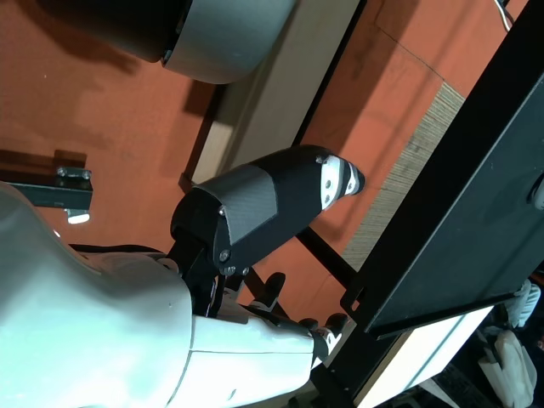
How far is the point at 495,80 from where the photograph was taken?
248mm

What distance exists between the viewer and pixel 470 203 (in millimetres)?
280

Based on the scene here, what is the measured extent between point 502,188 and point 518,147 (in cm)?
4.4

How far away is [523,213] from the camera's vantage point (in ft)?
1.213

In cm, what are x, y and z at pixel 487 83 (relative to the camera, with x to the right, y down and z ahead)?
(16.2, -9.3, 25.2)

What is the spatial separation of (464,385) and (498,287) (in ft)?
0.744

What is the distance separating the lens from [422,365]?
524mm

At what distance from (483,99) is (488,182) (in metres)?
0.069

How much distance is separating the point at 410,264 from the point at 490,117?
5.17 inches

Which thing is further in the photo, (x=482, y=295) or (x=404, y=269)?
(x=482, y=295)

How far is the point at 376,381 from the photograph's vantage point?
422 mm

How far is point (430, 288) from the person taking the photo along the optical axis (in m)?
0.344

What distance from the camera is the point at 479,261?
0.385 metres

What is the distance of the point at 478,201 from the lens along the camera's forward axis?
11.26 inches

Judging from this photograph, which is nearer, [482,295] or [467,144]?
[467,144]

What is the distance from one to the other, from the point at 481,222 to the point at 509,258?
7.83 inches

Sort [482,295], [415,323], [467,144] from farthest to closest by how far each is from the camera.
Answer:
[482,295] > [415,323] > [467,144]

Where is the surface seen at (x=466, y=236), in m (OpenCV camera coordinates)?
(0.183, 0.030, 0.317)

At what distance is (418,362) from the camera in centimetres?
50.2

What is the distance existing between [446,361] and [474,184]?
50.1 centimetres

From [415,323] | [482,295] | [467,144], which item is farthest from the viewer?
[482,295]

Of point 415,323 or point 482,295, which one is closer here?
point 415,323

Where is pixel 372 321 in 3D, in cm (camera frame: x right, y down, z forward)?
(9.0, 10.7, 30.5)
